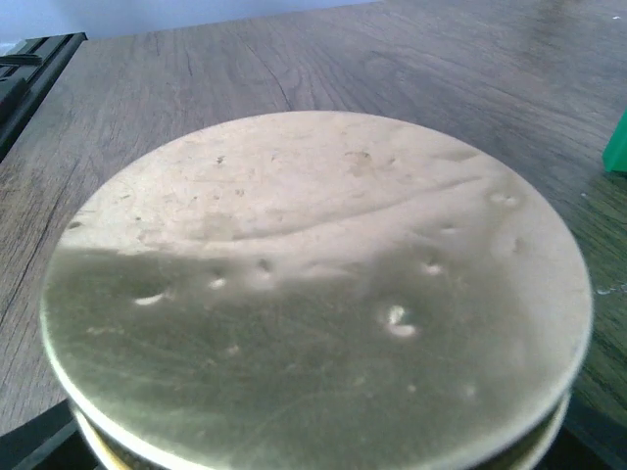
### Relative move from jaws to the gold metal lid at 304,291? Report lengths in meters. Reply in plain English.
To get to the gold metal lid at 304,291: 0.002 meters to the left, 0.040 meters up and 0.024 meters back.

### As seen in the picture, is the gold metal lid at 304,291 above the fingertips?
Yes.

